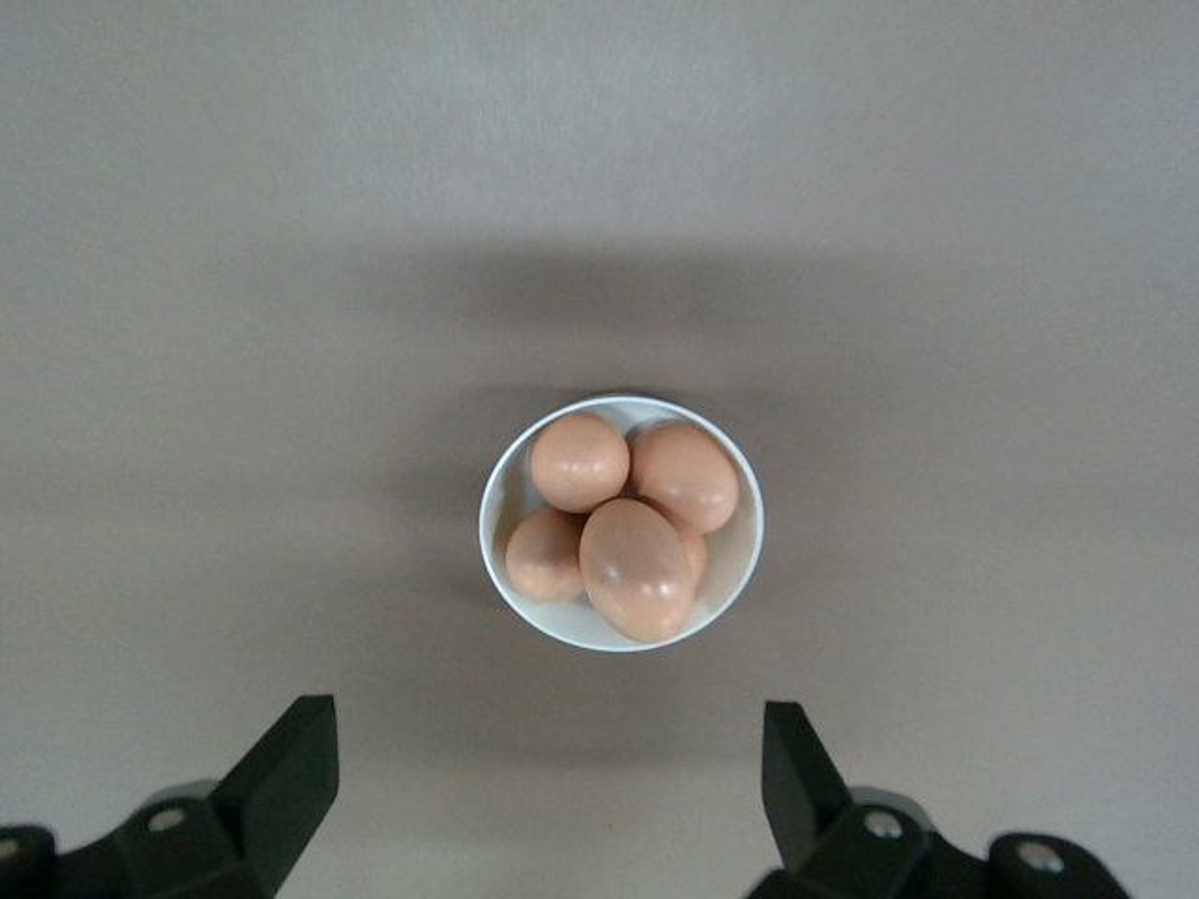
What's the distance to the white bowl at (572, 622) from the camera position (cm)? 32.8 centimetres, roughly.
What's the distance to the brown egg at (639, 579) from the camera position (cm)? 28.4 centimetres, roughly.
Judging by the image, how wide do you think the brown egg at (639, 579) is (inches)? Maybe 1.6 inches.
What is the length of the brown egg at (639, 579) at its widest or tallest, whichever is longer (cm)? Maybe 5.8 centimetres.
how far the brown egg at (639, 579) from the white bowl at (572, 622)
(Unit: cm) Around 5.9 centimetres, point to point.
